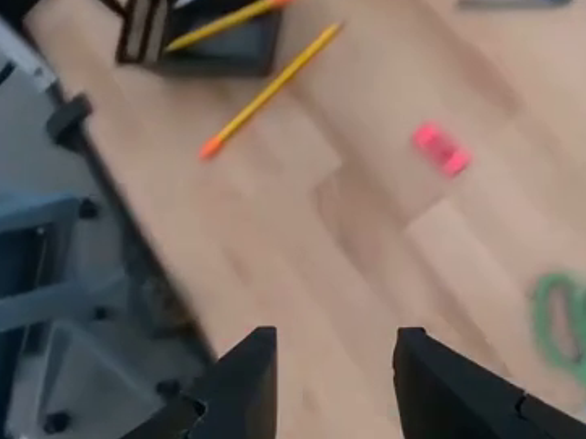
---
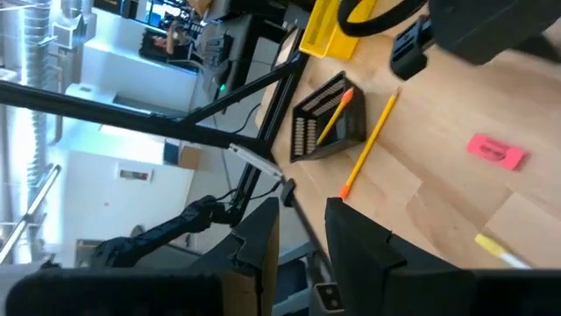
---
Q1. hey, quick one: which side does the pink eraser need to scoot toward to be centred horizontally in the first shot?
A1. Left

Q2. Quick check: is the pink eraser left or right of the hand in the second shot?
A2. Right

